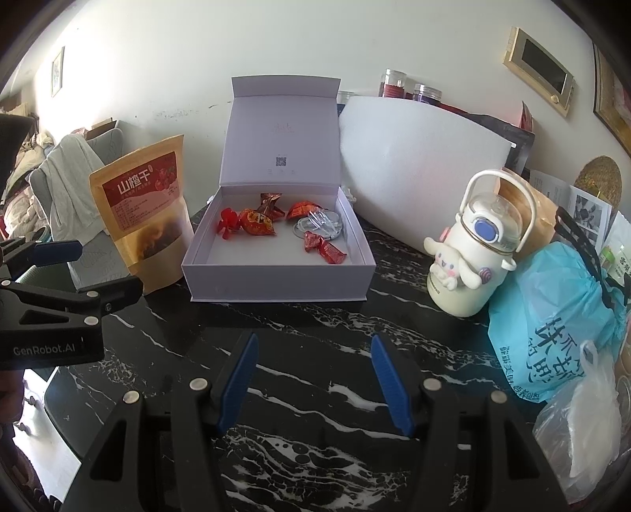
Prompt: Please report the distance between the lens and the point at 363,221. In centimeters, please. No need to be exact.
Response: It's 45 cm away.

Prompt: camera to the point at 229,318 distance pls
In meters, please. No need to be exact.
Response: Depth: 0.27 m.

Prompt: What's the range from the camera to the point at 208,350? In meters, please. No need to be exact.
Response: It's roughly 0.23 m from the lens.

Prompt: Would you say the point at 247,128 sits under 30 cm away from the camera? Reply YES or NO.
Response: NO

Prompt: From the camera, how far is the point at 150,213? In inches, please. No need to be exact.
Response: It's about 9 in away.

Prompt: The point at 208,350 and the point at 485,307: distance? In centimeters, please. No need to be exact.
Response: I'd say 39 cm.

